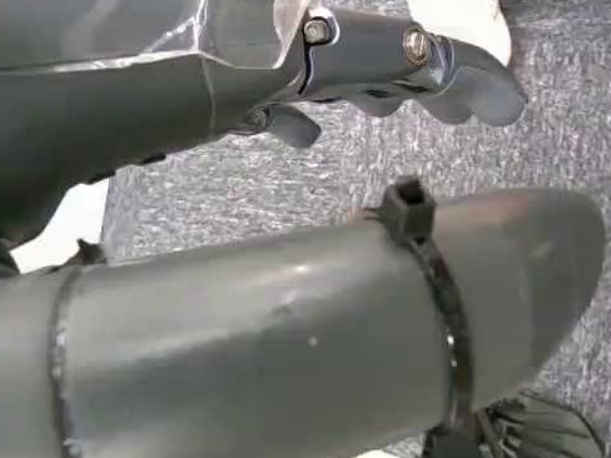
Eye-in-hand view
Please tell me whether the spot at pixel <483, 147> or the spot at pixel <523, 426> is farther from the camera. The more distant is the spot at pixel <483, 147>.
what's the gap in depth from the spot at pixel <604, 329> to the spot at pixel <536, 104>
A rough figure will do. Estimated 9 cm.
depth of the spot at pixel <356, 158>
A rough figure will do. 80 cm.
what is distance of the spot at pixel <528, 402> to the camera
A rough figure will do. About 58 cm.
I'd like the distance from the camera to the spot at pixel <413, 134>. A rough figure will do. Estimated at 74 cm.
